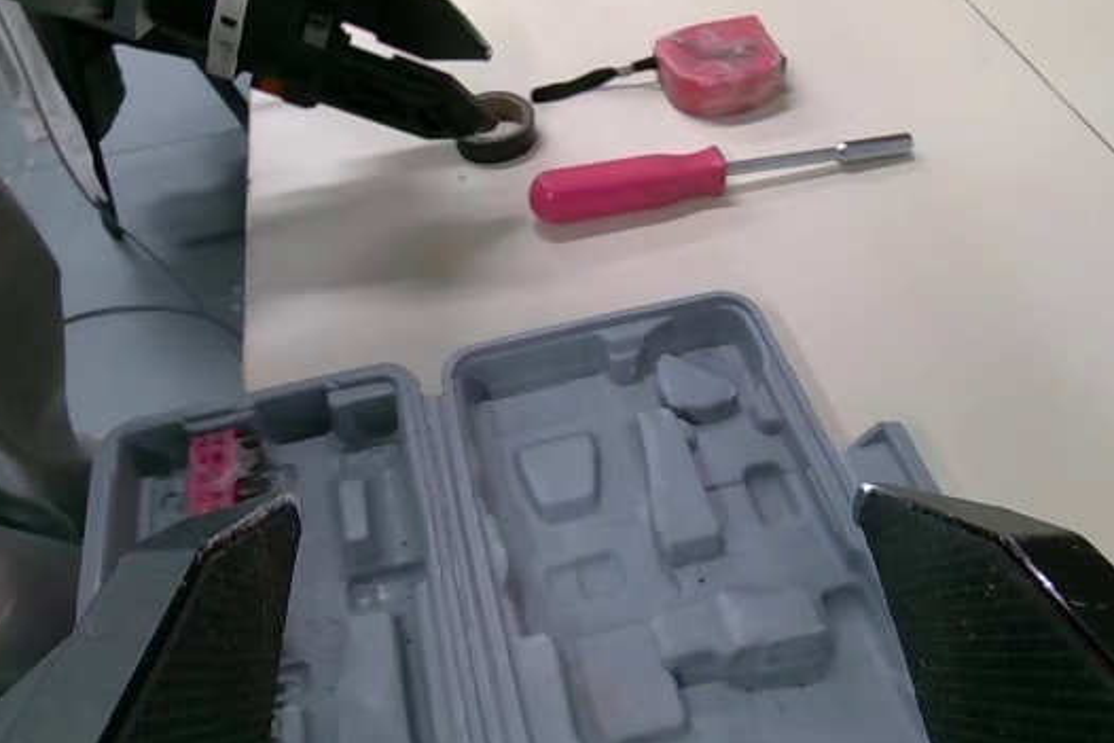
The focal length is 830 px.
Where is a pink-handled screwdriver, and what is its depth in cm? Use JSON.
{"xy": [657, 180], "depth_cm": 36.4}
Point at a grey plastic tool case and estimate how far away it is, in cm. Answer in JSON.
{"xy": [596, 663], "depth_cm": 24.7}
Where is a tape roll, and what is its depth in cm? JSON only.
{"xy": [511, 138], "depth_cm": 39.4}
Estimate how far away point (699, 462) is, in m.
0.285
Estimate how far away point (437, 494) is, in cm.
27.2
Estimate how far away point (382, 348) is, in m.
0.336
